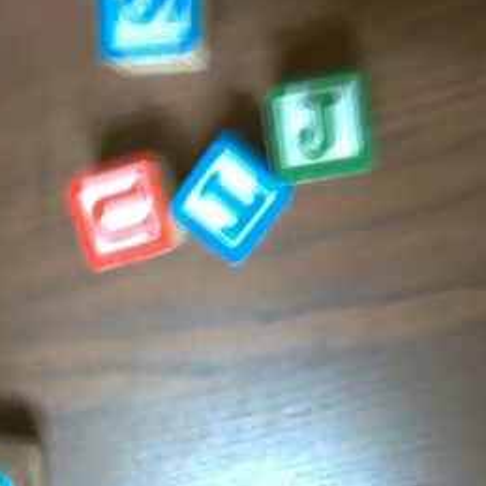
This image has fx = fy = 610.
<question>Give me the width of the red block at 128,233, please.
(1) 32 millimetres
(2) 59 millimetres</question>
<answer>1</answer>
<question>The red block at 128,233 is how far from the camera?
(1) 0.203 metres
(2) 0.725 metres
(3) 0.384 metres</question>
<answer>1</answer>
